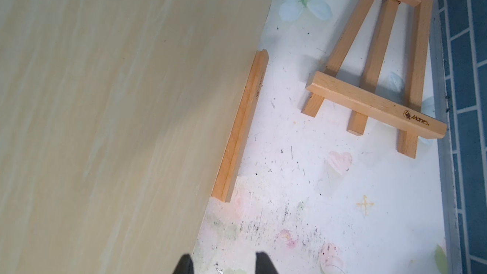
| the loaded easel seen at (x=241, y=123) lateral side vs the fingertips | Right |
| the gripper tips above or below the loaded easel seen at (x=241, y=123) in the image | Below |
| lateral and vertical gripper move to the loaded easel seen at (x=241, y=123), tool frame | 2.7 centimetres to the right, 5.6 centimetres down |
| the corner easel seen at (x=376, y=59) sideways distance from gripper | 24.6 centimetres to the right |
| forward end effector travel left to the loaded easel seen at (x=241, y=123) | 22.5 centimetres |
